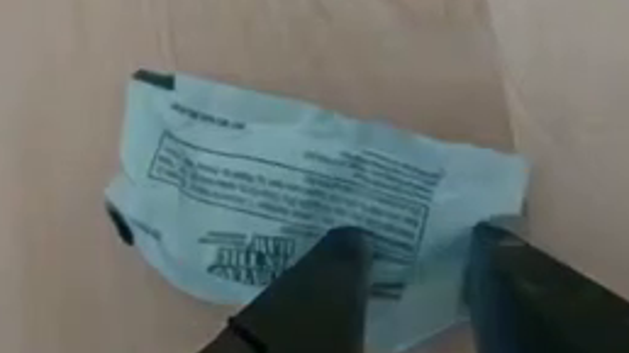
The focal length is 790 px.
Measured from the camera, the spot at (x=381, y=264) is 11.3 cm away.
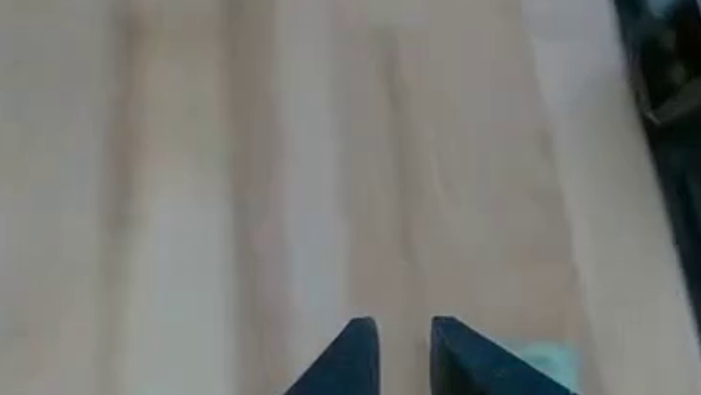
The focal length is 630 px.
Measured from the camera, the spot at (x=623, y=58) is 30.4 cm away.
